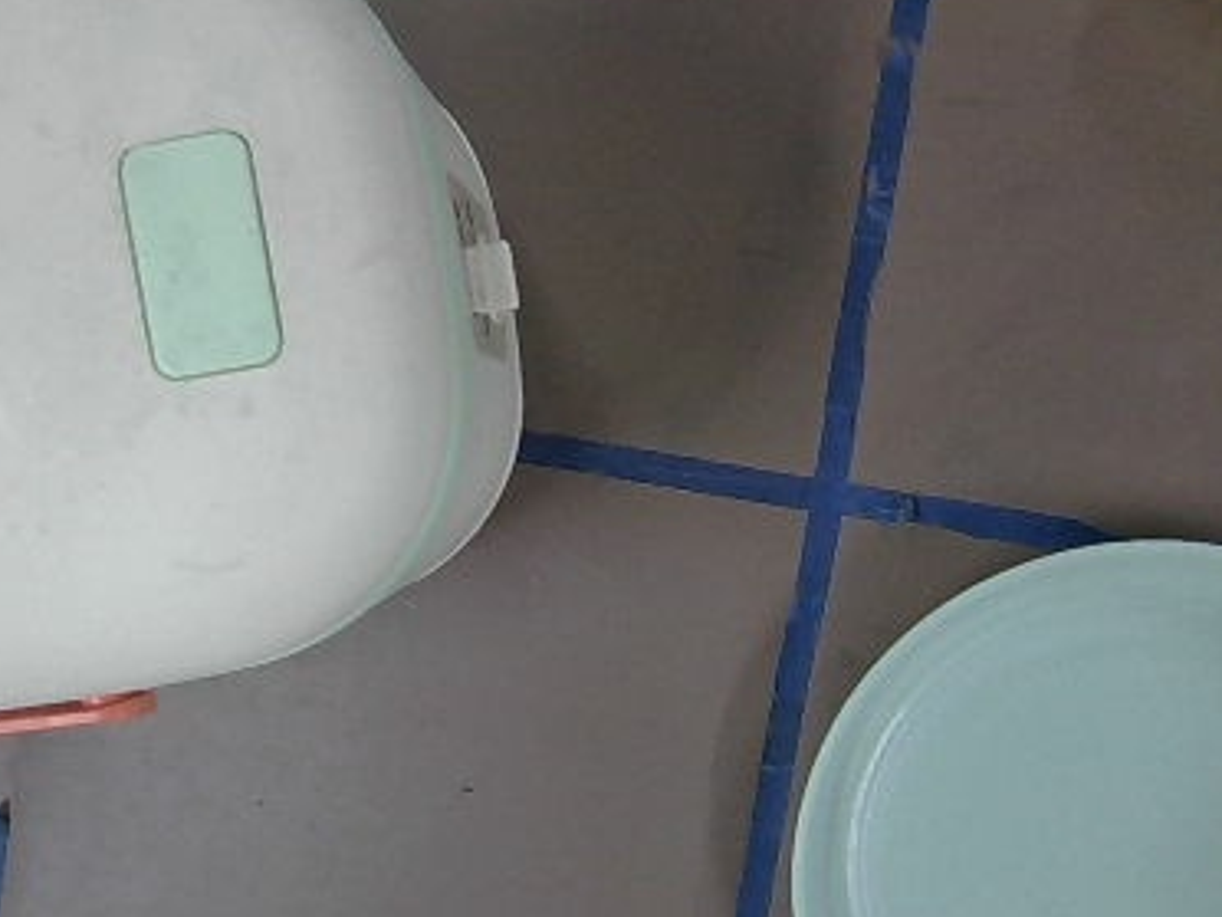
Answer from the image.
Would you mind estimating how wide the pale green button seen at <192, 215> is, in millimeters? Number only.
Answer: 25
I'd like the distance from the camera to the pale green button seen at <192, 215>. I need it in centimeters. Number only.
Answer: 28.9
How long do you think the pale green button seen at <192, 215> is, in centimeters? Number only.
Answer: 4.4
